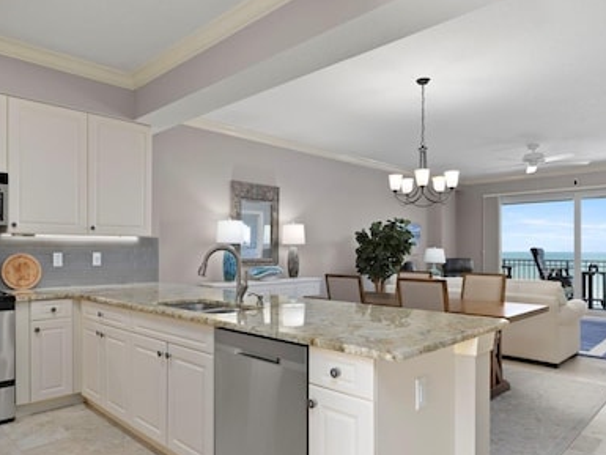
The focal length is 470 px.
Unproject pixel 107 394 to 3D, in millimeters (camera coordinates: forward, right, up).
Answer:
(3025, -1318, -1124)

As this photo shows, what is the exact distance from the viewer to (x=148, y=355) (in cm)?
263

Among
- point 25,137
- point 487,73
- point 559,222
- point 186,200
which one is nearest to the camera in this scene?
point 25,137

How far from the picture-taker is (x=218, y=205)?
546cm

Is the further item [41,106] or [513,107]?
[513,107]

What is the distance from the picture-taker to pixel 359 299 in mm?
4566

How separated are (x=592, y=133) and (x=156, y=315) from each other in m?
6.07

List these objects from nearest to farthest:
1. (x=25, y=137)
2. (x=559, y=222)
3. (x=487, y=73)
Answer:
(x=25, y=137) < (x=487, y=73) < (x=559, y=222)

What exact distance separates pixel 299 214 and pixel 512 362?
3.20 metres

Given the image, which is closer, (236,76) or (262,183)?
(236,76)

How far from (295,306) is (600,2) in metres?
2.60

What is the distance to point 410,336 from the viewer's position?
178 cm

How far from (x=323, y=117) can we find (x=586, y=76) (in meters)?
2.48

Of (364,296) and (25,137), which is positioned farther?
(364,296)

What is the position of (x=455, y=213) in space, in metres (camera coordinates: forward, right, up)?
(10.47, 3.29, 0.29)

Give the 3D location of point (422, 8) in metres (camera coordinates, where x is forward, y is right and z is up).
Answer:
(2.22, 0.54, 0.99)

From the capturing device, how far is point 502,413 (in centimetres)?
349

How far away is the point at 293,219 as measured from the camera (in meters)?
6.54

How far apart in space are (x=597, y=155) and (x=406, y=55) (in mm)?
5430

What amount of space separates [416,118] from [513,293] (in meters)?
2.19

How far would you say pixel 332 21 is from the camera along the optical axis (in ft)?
7.93

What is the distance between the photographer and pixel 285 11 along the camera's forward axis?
266cm

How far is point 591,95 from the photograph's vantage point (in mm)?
4769
